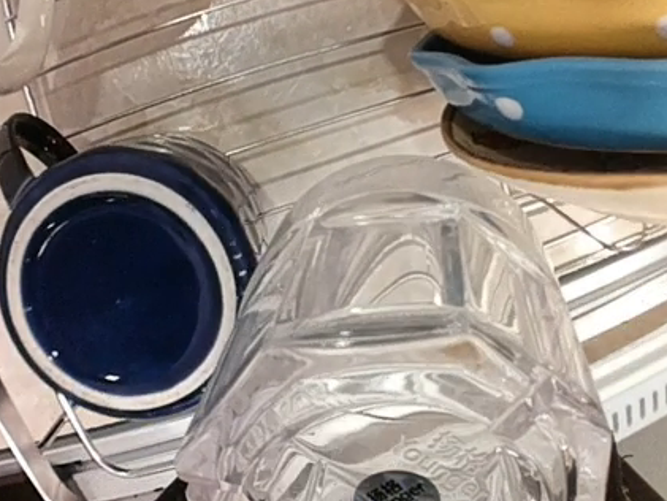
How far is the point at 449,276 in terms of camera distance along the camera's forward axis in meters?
0.100

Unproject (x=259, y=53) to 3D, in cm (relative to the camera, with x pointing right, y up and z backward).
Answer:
(-3.5, 9.0, -24.5)

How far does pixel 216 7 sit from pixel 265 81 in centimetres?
4.2

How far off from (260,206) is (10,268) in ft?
0.441

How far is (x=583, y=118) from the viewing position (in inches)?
4.56

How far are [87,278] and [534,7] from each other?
138 mm

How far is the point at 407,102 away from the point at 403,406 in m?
0.202

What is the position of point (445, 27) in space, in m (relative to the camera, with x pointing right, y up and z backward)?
(0.032, 0.065, -0.151)

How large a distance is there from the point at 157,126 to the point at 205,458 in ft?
0.643

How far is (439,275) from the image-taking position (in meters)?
0.101

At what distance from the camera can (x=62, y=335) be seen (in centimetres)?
15.2

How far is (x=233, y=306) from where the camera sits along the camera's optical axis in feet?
0.507

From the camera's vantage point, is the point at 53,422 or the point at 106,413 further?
the point at 53,422

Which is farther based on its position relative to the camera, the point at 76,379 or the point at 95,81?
the point at 95,81

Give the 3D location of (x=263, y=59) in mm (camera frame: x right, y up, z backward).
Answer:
(-33, 87, -246)

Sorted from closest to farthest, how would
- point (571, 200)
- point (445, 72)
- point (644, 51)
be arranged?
point (644, 51), point (571, 200), point (445, 72)

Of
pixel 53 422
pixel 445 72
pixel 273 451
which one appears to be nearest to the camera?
pixel 273 451

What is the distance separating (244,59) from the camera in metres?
0.245

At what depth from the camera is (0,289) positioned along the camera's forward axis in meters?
0.146

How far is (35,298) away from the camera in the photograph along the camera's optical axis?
0.149 m

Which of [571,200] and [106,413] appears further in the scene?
[106,413]

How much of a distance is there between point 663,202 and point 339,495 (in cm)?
8.9

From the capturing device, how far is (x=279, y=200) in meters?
0.262
